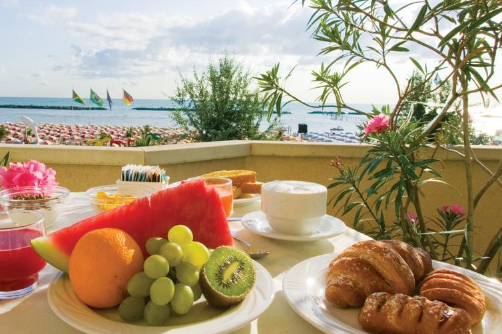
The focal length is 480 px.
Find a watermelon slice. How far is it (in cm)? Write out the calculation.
Location: (147, 221)
Endpoints: (31, 245), (222, 207)
Apparent size = sqrt((222 - 31)**2 + (245 - 207)**2) = 195 px
True size ~ 22.3 cm
Distance from the camera = focal length * true size / apparent size = 480 * 22.3 / 195 = 54.9 cm
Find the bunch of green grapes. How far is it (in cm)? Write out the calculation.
Location: (166, 279)
Endpoints: (136, 321), (193, 234)
Apparent size = sqrt((193 - 136)**2 + (321 - 234)**2) = 104 px
True size ~ 9.5 cm
Distance from the camera = focal length * true size / apparent size = 480 * 9.5 / 104 = 43.8 cm
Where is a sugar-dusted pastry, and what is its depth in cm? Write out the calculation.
Location: (416, 319)
Endpoints: (360, 310), (471, 331)
Apparent size = sqrt((471 - 360)**2 + (331 - 310)**2) = 113 px
True size ~ 9.6 cm
Distance from the camera = focal length * true size / apparent size = 480 * 9.6 / 113 = 40.8 cm
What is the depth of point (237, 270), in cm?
47.6
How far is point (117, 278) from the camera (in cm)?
44.6
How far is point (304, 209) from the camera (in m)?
0.678
